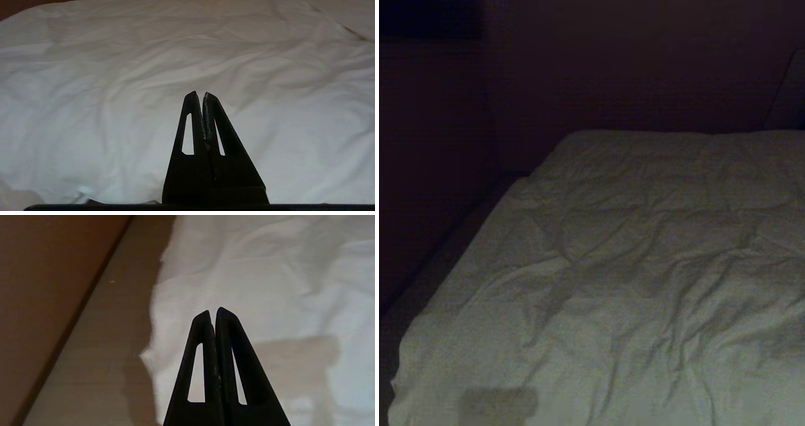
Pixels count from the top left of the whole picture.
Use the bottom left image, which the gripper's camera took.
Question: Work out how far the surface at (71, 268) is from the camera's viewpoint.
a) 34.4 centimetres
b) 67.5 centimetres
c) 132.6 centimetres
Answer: c

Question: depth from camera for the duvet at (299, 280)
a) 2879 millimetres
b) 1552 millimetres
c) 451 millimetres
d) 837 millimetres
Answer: c

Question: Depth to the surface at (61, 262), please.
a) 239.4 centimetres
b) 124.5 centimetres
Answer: b

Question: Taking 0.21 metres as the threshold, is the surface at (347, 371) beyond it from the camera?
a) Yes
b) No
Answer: a

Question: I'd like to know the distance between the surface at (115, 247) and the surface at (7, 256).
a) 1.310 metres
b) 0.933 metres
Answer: b

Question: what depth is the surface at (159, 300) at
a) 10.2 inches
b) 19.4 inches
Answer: b

